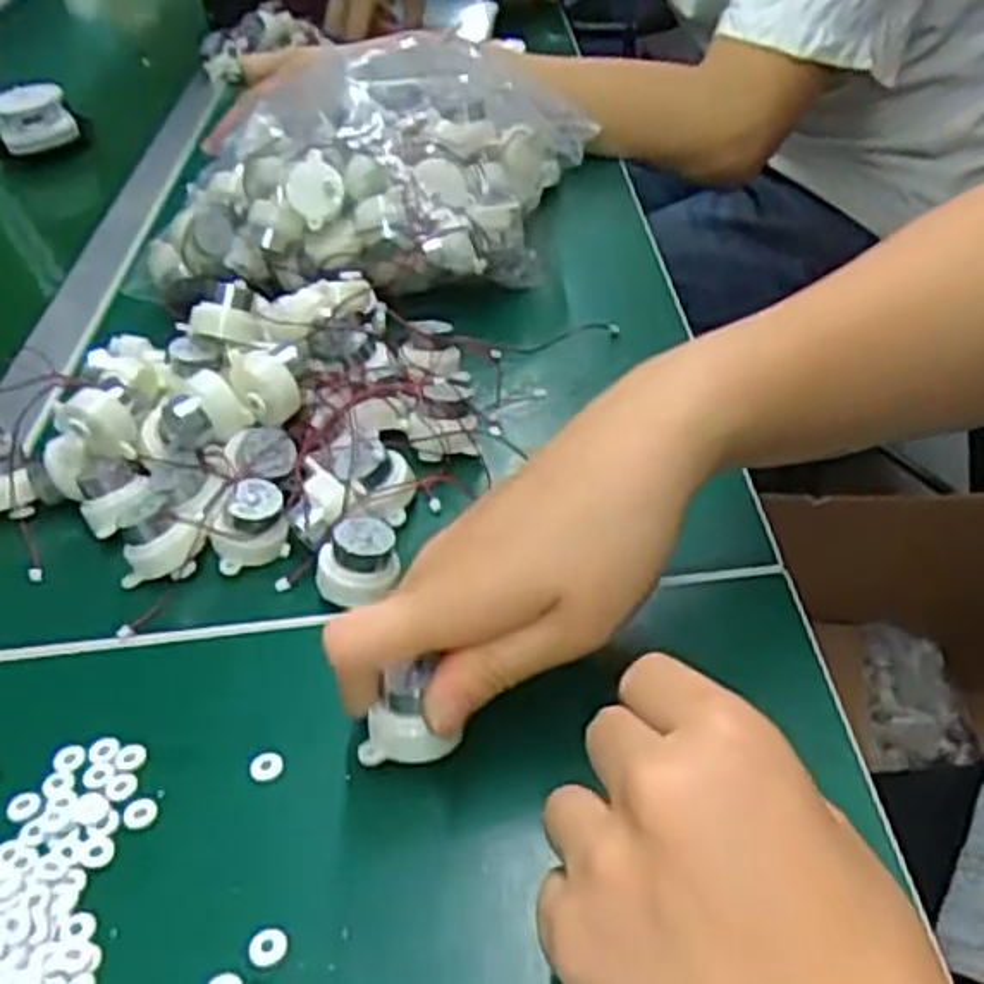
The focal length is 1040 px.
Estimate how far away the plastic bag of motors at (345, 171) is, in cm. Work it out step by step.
Opposite edges: (188, 188), (583, 159)
True size ≈ 24.5 cm
Size in the image = √((583 − 188)² + (188 − 159)²) = 396 px
Depth = focal length × true size ÷ size in the image = 1040 × 24.5 ÷ 396 = 64.3 cm
